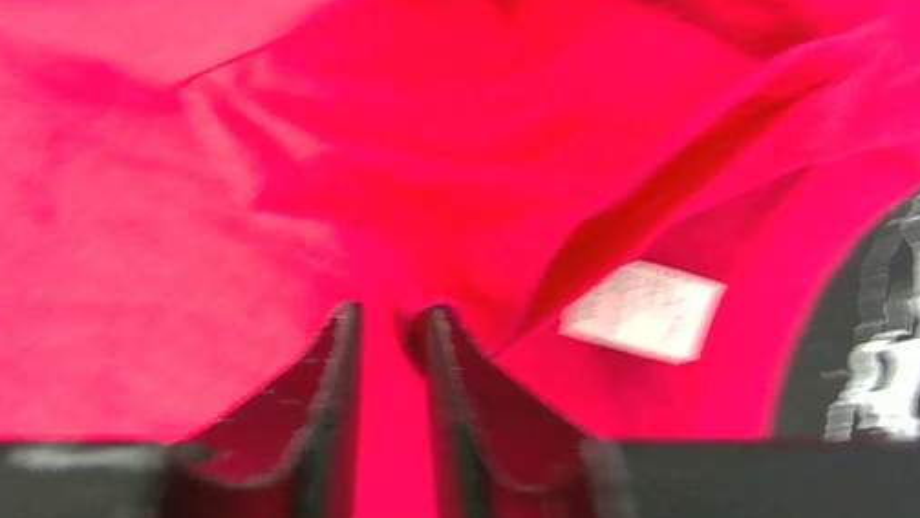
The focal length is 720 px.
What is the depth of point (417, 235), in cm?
19.1
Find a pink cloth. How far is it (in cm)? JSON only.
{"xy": [83, 147], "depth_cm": 20.1}
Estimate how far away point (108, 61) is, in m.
0.194
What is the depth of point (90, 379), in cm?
20.3
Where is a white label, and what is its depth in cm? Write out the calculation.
Position in the image: (644, 312)
Endpoints: (629, 352), (653, 263)
Span in pixels = sqrt((653 - 629)^2 + (352 - 263)^2) = 92 px
Actual span ≈ 2.6 cm
Depth = focal length * actual span / span in pixels = 720 * 2.6 / 92 = 20.3 cm
